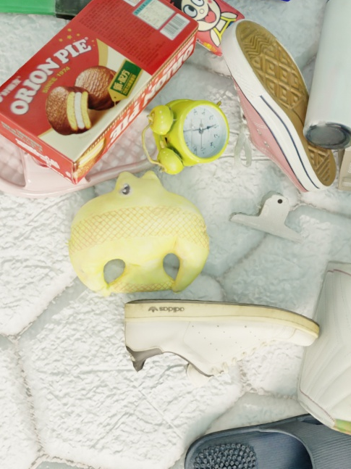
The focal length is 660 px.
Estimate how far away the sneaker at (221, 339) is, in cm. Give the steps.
Edges: (124, 328), (317, 338)
Real size across the view ≈ 23.4 cm
Apparent size = √((317 − 124)² + (338 − 328)²) = 193 px
Depth = focal length × real size / apparent size = 660 × 23.4 / 193 = 80.0 cm
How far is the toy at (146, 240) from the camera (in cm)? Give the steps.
Edges: (69, 237), (209, 237)
Real size across the view ≈ 16.7 cm
Apparent size = 209 − 69 = 140 px
Depth = focal length × real size / apparent size = 660 × 16.7 / 140 = 78.7 cm
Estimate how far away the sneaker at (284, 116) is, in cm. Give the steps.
Edges: (241, 19), (310, 191)
Real size across the view ≈ 23.1 cm
Apparent size = √((310 − 241)² + (191 − 19)²) = 185 px
Depth = focal length × real size / apparent size = 660 × 23.1 / 185 = 82.4 cm
